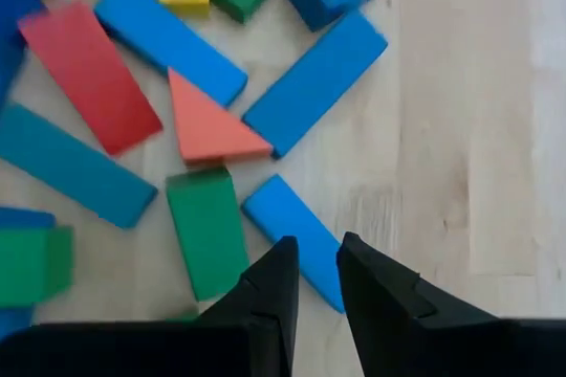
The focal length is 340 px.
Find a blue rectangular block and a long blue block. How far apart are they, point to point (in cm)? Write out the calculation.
Blue rectangular block: at (137, 21), depth: about 15.8 cm
Long blue block: at (286, 111), depth: about 17.1 cm
Gap across the image: about 8.1 cm
Depth gap = 17.1 - 15.8 = 1.3 cm
Straight-line distance = sqrt(gap across the image^2 + depth gap^2) = sqrt(8.1^2 + 1.3^2) = 8.2 cm
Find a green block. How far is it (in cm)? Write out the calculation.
Pixel: (200, 192)
Edges: (179, 240), (240, 225)
Span in the image = sqrt((240 - 179)^2 + (240 - 225)^2) = 63 px
Real span: about 2.9 cm
Distance from the camera = focal length * real span / span in the image = 340 * 2.9 / 63 = 15.7 cm
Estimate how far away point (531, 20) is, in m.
0.23
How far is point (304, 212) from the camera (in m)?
0.17
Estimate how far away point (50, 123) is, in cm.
15.0
